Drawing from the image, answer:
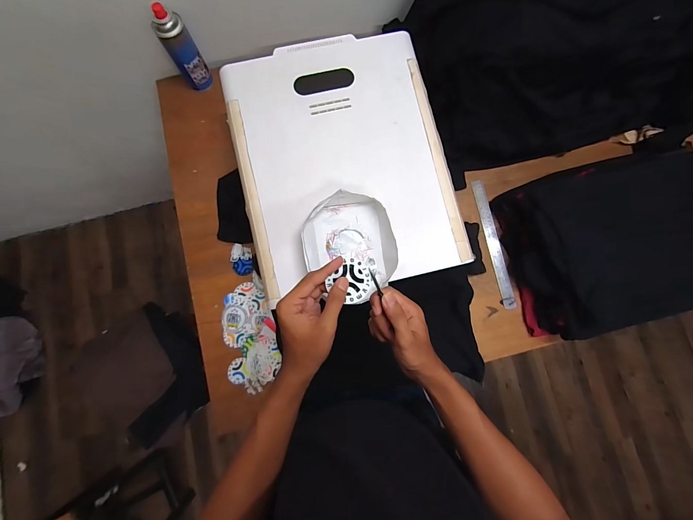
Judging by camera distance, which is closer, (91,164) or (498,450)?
(498,450)

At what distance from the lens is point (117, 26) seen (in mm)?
1462

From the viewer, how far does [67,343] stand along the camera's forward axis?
1459 millimetres

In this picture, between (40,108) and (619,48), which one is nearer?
(619,48)

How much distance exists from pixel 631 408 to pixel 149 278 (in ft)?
8.107

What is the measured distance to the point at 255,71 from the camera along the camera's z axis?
24.49 inches

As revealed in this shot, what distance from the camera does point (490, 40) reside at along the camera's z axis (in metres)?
0.565

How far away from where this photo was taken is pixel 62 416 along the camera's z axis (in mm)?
1363

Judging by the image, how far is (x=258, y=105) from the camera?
60.8 cm

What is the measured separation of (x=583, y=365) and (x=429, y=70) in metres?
1.573

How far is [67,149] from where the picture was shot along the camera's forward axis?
1.558 metres

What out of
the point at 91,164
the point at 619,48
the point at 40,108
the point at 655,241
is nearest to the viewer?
the point at 619,48

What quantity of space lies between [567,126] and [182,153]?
36.26 inches

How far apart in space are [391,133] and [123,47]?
1.719m

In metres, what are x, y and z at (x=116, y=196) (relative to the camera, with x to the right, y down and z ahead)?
(-1.345, -0.374, 1.770)

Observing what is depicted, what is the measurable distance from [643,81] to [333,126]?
68.8 centimetres

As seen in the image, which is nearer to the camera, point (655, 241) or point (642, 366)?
point (655, 241)

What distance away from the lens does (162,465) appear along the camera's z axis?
1.228 meters

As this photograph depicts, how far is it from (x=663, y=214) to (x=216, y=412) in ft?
3.841

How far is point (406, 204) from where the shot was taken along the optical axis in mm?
585

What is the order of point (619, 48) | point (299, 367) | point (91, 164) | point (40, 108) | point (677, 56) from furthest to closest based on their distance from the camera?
1. point (91, 164)
2. point (40, 108)
3. point (677, 56)
4. point (619, 48)
5. point (299, 367)

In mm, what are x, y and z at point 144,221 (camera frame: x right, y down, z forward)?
(-1033, -195, 1548)

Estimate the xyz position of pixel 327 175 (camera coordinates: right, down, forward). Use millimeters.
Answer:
(-36, -164, 589)
